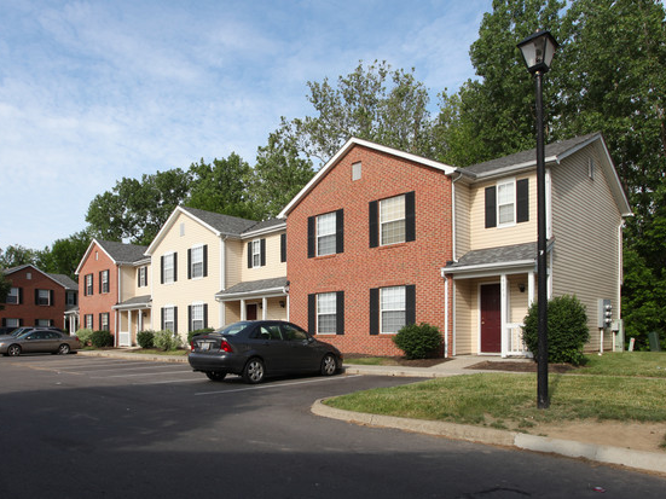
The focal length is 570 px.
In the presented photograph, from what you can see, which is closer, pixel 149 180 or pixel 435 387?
pixel 435 387

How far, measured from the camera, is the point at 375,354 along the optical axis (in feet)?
64.7

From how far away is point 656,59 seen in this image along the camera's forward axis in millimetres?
27567

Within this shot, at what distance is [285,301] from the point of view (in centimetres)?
2598

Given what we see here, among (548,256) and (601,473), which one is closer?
(601,473)

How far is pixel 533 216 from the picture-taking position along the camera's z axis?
55.5 ft

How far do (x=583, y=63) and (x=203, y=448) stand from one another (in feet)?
100

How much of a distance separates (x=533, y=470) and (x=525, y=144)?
2940 cm

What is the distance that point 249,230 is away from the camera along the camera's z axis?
2915 cm

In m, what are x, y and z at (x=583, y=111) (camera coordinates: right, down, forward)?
(13.68, -7.53, 30.67)

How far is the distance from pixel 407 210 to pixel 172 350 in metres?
16.3

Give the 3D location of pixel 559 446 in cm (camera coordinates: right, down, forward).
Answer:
(260, 226, 646)

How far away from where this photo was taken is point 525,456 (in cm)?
644

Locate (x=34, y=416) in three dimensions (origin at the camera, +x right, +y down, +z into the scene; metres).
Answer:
(-4.87, 2.72, 9.36)

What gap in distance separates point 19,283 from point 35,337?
24.5 meters

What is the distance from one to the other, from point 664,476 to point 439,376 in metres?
8.25

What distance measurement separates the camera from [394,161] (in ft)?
65.5

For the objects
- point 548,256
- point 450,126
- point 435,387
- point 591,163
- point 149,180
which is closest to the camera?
point 435,387

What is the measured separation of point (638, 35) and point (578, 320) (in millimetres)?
20457

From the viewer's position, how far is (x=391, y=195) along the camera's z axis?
65.2 ft

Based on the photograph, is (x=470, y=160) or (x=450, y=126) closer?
(x=470, y=160)

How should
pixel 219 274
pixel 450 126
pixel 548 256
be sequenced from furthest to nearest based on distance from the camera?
pixel 450 126
pixel 219 274
pixel 548 256

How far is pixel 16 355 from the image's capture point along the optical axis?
108 ft
